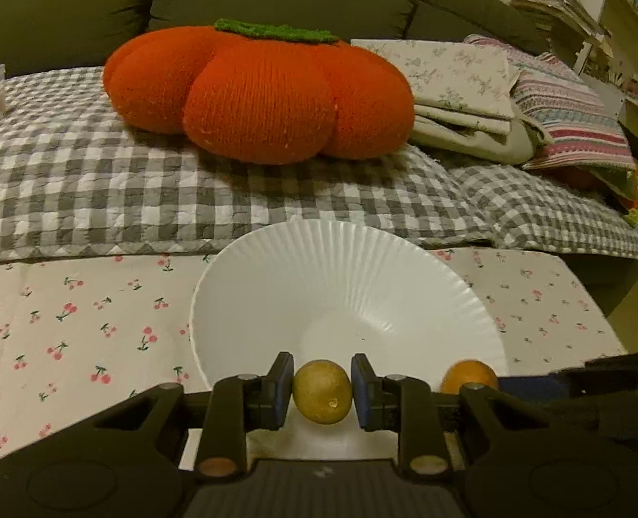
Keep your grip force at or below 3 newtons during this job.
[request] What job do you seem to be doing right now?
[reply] Moving small round fruit by a plate
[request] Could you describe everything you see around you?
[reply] My gripper is holding a small yellowish round item over a white fluted plate, with an orange one near the right jaw. The plate rests on a cloth printed with cherries. Behind it, a pumpkin-shaped cushion and some folded fabrics sit on a black-and-white checked cover in front of a dark sofa back.
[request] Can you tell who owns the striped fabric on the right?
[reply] No, I can't tell who it belongs to from a photo.
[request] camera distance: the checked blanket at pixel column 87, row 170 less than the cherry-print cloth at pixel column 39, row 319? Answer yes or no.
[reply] No.
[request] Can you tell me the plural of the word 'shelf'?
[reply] The plural of 'shelf' is 'shelves'.
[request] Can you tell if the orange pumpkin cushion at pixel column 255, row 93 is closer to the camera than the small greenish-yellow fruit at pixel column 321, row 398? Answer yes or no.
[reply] No.
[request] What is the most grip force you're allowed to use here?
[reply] I may use up to 3 newtons of grip force.
